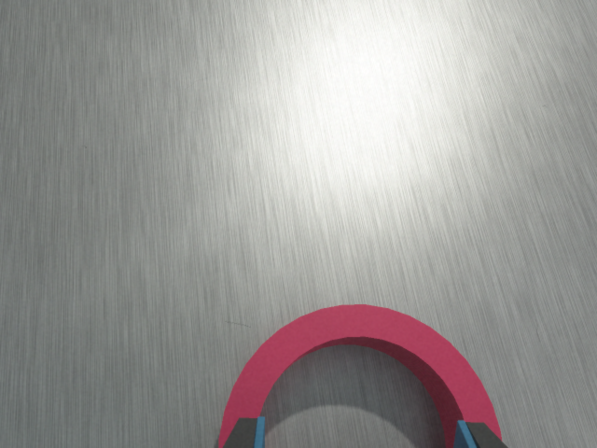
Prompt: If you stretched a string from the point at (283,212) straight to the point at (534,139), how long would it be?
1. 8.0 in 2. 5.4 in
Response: 2. 5.4 in

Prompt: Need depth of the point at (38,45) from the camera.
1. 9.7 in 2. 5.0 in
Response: 1. 9.7 in

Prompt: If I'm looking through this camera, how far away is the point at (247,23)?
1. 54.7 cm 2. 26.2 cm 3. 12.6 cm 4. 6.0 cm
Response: 2. 26.2 cm

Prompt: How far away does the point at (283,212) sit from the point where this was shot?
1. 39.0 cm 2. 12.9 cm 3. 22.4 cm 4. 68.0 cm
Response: 3. 22.4 cm

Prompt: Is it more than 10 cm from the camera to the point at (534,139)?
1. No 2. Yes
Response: 2. Yes

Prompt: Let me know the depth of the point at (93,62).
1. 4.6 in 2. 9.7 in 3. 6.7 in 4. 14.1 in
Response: 2. 9.7 in

